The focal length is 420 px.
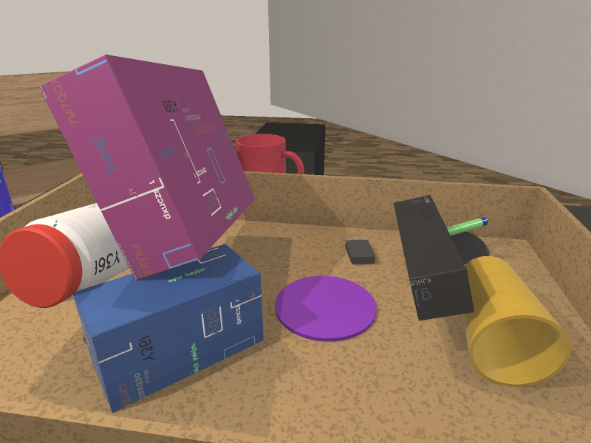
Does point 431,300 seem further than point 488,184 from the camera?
No

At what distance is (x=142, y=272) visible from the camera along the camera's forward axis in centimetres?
33.3

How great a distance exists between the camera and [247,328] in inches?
14.25

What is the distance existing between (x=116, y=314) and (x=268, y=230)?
0.970ft

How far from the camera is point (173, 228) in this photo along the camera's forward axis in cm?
31.9

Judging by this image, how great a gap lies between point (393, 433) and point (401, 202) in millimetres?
261

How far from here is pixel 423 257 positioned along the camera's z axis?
13.74 inches

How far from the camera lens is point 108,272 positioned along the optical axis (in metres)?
0.355

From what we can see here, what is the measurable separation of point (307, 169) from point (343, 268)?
44.10 inches

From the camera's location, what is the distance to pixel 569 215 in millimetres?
448

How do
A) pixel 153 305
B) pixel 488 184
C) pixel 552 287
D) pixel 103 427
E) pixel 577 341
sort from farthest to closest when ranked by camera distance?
pixel 488 184 > pixel 552 287 > pixel 577 341 > pixel 153 305 > pixel 103 427

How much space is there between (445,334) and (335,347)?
0.343ft

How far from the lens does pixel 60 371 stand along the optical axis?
1.141 ft

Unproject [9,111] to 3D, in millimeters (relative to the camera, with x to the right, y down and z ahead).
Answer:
(-1220, -468, 1795)

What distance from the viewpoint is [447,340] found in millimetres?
381

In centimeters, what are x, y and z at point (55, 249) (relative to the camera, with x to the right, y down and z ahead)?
(-17.6, 2.0, 30.8)

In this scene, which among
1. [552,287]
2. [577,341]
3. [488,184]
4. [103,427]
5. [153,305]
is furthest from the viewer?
[488,184]

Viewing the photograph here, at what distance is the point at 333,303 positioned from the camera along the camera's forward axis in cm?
42.3

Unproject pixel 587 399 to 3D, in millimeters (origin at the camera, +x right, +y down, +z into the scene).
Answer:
(223, 136, 322)

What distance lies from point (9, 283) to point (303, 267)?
28.3 centimetres

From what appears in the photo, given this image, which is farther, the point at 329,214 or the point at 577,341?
the point at 329,214

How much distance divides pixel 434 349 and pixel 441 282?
0.273 feet
